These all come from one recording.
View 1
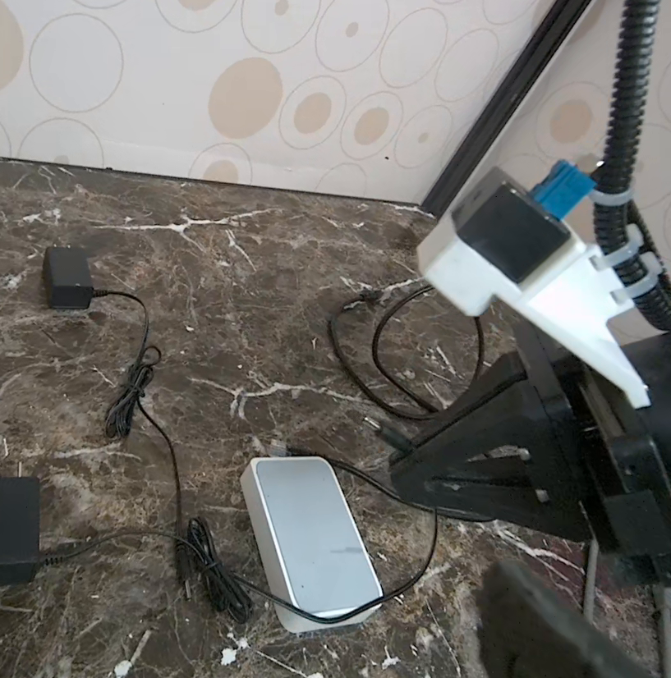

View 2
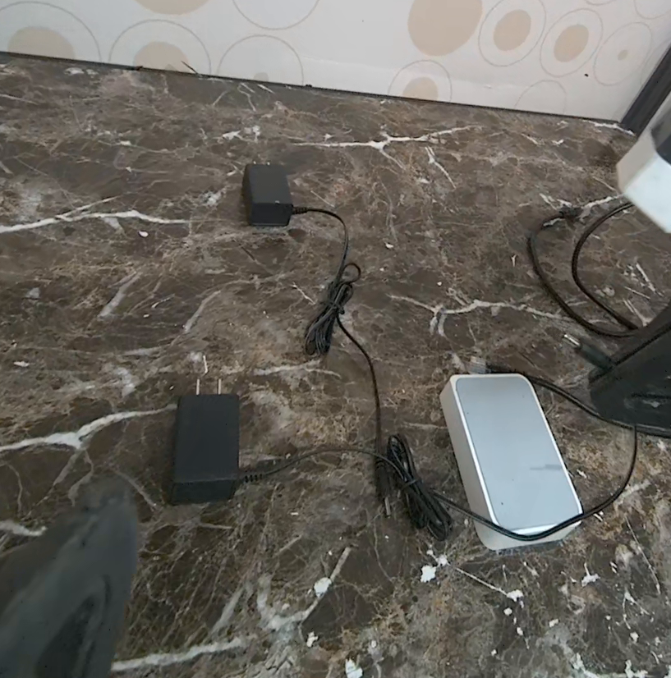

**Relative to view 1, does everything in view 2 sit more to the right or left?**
right

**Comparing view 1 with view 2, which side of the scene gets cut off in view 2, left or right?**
right

